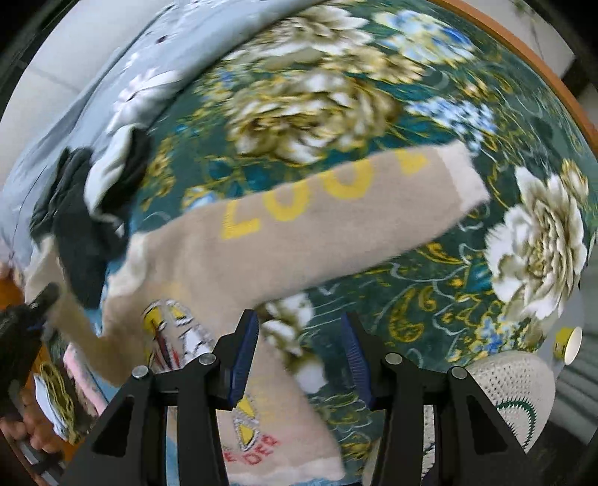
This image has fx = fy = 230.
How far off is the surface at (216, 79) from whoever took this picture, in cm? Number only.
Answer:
29.8
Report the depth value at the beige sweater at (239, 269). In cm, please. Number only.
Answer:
24.6
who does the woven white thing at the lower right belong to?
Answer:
can't tell who owns it just from the photo.
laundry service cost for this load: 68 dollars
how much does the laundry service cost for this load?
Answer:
68 dollars
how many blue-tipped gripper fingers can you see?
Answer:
two of them
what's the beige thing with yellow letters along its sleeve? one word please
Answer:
sweater
